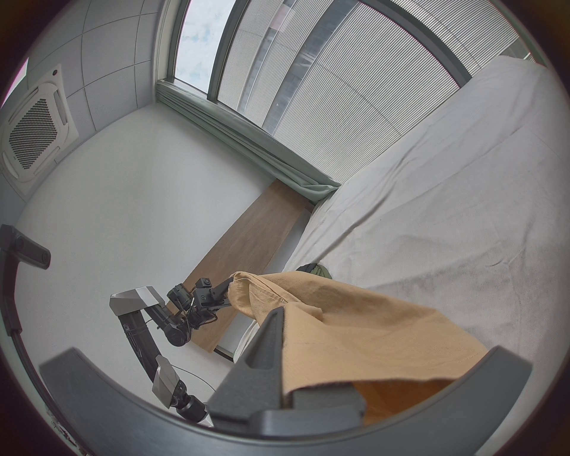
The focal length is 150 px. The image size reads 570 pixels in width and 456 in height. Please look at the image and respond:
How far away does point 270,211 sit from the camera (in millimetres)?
1309

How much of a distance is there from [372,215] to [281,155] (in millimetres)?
977

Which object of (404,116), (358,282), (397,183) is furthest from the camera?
(404,116)

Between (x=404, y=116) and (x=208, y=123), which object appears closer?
(x=404, y=116)

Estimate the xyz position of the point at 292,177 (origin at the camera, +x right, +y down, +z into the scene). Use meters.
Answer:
(0.067, -0.449, 1.338)

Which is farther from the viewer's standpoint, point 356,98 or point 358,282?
point 356,98

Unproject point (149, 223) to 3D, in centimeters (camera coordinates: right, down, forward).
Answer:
(-98.3, -3.3, 89.2)

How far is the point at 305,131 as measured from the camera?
3.705 feet

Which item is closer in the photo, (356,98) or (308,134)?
(356,98)

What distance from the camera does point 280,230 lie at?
1.27m

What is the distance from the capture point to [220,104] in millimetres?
1281

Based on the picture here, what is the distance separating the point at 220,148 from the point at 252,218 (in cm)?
87.5

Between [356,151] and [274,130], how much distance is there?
2.410ft

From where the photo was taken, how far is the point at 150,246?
842mm

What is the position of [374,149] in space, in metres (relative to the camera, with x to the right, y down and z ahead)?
(0.670, -0.582, 0.973)

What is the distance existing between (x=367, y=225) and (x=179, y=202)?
1.26 metres

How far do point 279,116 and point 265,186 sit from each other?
65.1 centimetres

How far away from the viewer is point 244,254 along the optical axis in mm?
1060

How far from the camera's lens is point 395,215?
44.2 cm

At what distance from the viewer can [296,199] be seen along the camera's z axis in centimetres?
148.4

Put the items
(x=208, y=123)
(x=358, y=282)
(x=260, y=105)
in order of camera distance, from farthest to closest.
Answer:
(x=208, y=123)
(x=260, y=105)
(x=358, y=282)

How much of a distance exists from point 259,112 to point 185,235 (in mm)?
1211

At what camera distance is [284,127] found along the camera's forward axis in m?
1.19
